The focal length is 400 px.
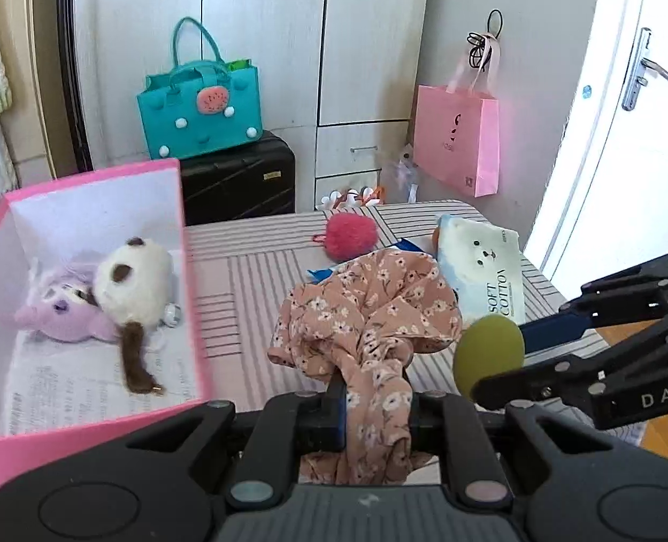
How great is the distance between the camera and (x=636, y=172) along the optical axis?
847 mm

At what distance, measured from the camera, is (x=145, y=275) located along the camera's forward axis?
31.0 cm

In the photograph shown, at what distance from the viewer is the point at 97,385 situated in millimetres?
280

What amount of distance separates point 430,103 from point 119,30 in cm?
90.1

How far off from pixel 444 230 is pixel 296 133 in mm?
926

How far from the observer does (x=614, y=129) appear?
746 millimetres

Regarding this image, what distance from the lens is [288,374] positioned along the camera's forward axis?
0.32 metres

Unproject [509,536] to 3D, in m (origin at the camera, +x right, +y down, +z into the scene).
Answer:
(0.025, 0.039, 0.045)

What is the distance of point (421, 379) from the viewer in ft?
1.04

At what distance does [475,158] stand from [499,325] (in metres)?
0.84

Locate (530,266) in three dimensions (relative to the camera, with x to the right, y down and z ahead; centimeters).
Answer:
(24.4, -0.7, 45.6)

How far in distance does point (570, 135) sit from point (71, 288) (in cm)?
93.3

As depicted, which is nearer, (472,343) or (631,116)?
(472,343)

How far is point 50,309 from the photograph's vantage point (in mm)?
292

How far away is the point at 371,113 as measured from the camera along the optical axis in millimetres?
1269

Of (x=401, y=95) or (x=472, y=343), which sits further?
(x=401, y=95)

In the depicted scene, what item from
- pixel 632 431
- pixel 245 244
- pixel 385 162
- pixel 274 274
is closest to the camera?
pixel 632 431

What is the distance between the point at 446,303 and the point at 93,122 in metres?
1.13

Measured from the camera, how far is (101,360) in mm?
300

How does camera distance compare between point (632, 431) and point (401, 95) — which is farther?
point (401, 95)

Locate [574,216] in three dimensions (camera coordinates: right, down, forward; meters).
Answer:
(0.619, -0.147, 0.895)

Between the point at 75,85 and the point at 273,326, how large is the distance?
1.00 metres

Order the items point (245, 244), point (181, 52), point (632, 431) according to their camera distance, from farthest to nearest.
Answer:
point (181, 52), point (245, 244), point (632, 431)
